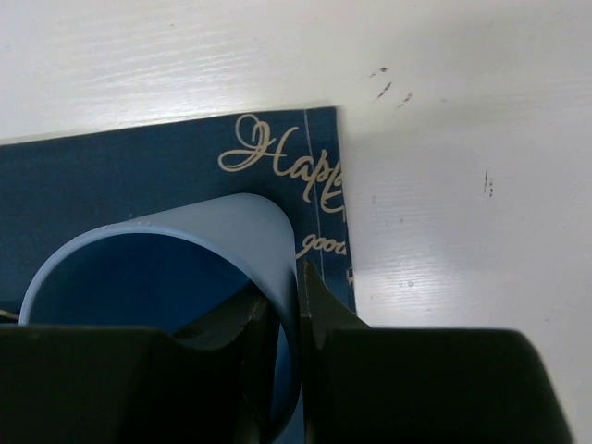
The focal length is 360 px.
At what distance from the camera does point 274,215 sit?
0.677 ft

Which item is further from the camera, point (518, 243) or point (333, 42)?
point (518, 243)

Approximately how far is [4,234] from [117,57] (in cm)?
14.8

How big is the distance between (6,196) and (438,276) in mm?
295

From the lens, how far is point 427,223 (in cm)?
23.4

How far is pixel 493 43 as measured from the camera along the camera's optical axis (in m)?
0.201

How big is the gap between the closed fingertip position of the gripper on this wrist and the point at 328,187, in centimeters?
8.8

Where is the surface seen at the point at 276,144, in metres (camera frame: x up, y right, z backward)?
(0.045, -0.017, -0.220)

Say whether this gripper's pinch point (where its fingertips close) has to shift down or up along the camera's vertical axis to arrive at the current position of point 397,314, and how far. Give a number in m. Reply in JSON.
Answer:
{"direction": "down", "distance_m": 0.048}

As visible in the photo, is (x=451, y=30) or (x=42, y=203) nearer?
(x=451, y=30)

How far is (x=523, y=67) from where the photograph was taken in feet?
0.671

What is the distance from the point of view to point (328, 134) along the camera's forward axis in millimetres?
217

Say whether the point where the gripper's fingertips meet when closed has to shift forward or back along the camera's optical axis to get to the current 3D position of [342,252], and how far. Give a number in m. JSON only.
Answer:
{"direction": "forward", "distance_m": 0.088}

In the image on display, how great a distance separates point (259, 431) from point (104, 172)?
20.9 cm

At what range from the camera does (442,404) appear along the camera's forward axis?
2.9cm

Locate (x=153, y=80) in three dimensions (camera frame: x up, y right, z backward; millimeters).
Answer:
(83, -90, -215)

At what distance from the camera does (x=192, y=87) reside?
215 mm

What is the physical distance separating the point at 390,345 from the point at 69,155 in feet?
0.846

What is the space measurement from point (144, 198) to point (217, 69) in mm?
94

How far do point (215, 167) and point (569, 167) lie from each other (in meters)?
0.217

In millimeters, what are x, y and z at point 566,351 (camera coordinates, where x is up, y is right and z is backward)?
(-95, 188, -258)

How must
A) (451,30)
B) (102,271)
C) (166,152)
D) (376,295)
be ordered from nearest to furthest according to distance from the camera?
(102,271) → (451,30) → (166,152) → (376,295)

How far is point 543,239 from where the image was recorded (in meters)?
0.234

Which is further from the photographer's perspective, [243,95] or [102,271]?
[243,95]

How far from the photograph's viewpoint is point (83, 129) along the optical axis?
0.741 feet

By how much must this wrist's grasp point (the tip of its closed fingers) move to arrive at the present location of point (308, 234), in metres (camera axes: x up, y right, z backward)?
(0.009, 0.009, -0.088)

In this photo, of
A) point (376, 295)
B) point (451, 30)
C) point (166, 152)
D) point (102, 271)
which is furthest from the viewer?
point (376, 295)
